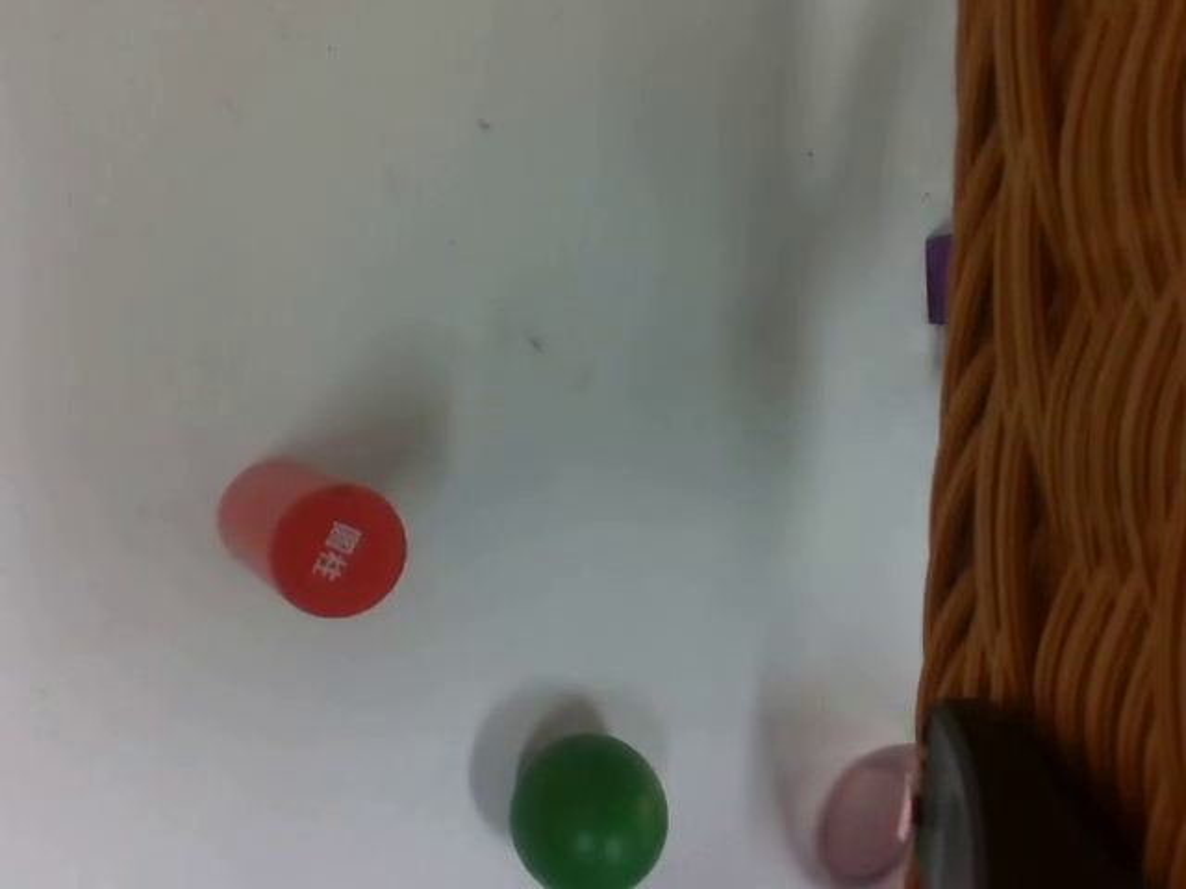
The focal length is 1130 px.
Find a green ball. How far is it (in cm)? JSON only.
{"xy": [590, 804], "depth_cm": 30.1}
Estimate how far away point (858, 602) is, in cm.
38.7
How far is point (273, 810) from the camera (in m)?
0.30
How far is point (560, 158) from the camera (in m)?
0.32
